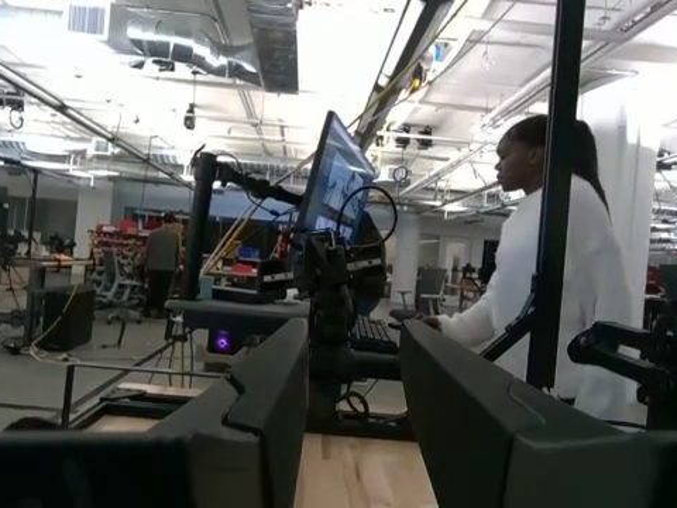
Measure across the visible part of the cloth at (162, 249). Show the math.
Real size ≈ 44.1 cm
Edges: (162, 227), (162, 270)
Size in the image = 270 − 227 = 43 px
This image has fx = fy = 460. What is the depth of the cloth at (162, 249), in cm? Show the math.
Depth = focal length × real size / size in the image = 460 × 44.1 / 43 = 471.8 cm
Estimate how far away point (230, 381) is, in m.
0.073
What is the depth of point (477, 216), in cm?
524.2
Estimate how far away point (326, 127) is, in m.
1.097
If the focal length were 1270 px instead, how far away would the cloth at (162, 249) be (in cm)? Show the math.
Depth = focal length × real size / size in the image = 1270 × 44.1 / 43 = 1302.5 cm
